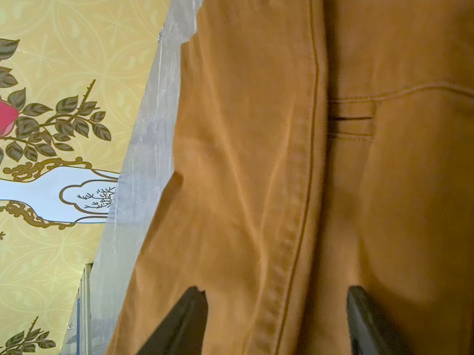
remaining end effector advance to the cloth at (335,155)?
1.8 inches.
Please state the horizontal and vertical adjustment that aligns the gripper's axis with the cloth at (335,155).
Right 1.2 inches, up 1.2 inches.
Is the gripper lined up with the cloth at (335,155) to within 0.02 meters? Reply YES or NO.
NO.
